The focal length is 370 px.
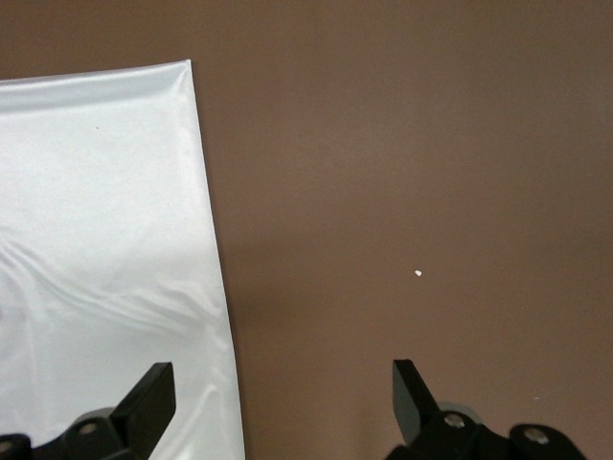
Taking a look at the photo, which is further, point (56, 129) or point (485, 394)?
point (485, 394)

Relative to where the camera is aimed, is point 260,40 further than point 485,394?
No

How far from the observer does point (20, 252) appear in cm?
55.1

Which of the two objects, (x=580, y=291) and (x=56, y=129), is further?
(x=580, y=291)

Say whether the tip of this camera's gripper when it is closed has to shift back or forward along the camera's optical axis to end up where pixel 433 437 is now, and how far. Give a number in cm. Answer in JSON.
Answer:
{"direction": "back", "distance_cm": 6.3}

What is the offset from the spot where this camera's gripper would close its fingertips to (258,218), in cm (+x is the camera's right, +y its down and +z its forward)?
(-6.5, -7.9, 39.4)

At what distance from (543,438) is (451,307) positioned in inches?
20.32

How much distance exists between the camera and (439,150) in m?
0.554

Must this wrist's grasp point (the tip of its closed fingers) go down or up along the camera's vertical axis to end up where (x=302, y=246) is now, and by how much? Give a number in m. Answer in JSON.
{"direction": "up", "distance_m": 0.037}

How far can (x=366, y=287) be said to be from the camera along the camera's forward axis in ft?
1.875

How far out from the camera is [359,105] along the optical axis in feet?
1.787

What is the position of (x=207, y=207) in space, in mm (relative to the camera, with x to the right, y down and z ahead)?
(-151, -36, 553)

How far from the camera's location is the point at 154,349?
57.3 cm

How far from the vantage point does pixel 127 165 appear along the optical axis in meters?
0.544

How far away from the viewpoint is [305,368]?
582mm

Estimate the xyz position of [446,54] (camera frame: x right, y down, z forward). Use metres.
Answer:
(0.203, -0.261, 0.540)

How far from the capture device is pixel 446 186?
559 millimetres

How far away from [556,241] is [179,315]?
595 mm

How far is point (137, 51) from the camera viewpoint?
52.9 cm

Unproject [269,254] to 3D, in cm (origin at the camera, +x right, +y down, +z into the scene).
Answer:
(-5.9, 3.5, 56.3)

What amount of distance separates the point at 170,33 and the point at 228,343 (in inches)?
18.40

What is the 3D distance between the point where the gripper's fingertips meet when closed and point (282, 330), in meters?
0.423

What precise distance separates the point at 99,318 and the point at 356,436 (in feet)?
1.467

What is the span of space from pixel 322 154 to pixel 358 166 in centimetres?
5.7

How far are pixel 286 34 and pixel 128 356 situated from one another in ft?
1.771
